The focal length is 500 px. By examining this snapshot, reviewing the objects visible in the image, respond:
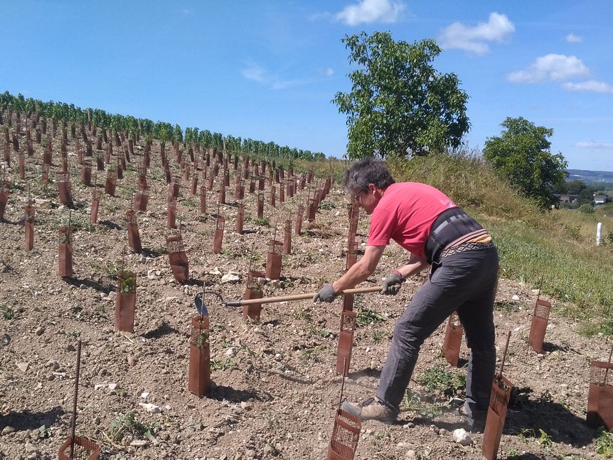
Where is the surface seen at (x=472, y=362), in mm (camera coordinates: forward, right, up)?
(2887, 955, -761)

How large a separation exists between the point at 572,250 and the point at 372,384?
7.01m

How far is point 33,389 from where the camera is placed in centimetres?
278

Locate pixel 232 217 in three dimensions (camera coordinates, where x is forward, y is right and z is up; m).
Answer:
(7.69, -1.13, 0.19)

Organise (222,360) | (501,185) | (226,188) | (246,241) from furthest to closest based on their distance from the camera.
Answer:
1. (501,185)
2. (226,188)
3. (246,241)
4. (222,360)

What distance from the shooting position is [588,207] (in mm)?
39344

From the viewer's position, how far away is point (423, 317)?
261cm

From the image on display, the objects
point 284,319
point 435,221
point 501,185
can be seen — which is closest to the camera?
point 435,221

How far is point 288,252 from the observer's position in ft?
19.8

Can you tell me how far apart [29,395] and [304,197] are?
8.35 meters

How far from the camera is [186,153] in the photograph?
14.8 meters

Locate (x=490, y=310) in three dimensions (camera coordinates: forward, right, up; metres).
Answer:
(2.83, 1.04, -0.45)

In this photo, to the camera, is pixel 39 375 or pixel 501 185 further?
pixel 501 185

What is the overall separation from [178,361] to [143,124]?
1903 cm

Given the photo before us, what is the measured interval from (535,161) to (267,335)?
2128 cm

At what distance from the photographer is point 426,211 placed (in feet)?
8.70

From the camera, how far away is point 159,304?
415 cm

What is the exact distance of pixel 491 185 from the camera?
496 inches

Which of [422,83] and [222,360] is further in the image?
[422,83]

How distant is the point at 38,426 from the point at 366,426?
167 centimetres

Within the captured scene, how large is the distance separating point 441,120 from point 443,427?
12272 mm

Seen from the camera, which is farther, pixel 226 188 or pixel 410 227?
pixel 226 188

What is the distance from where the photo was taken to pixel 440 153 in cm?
1331
